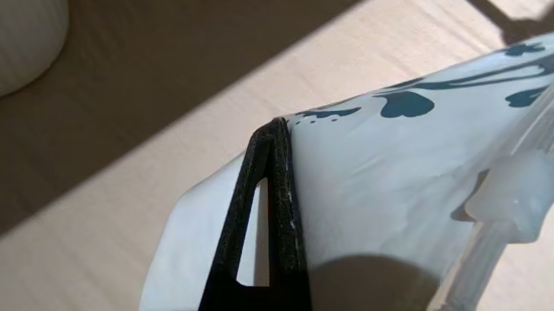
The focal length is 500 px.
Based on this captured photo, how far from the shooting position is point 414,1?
28.9 cm

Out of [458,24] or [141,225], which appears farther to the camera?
[458,24]

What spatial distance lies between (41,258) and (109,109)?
7.7cm

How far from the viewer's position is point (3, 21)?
0.199m

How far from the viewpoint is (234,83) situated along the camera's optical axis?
0.252m

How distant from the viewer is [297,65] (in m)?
0.261

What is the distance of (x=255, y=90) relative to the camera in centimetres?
25.2

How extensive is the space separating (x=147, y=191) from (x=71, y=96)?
6.5cm

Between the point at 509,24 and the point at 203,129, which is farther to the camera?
the point at 509,24

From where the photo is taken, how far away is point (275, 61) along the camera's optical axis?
26.1 cm

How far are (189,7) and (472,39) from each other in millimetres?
159

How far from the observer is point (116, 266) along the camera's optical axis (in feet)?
0.681

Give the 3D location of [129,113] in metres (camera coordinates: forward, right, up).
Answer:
(0.238, -0.072, 0.021)

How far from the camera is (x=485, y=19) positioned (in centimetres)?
28.9

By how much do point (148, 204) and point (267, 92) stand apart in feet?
0.271

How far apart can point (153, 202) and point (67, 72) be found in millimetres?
84

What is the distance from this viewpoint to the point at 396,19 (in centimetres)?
28.2

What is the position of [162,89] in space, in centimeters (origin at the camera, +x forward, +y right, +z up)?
(24.6, -5.8, 3.3)

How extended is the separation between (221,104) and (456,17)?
147 millimetres

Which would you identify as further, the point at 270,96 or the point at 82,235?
the point at 270,96

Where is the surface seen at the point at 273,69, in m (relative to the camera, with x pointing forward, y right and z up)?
(0.258, -0.002, 0.045)
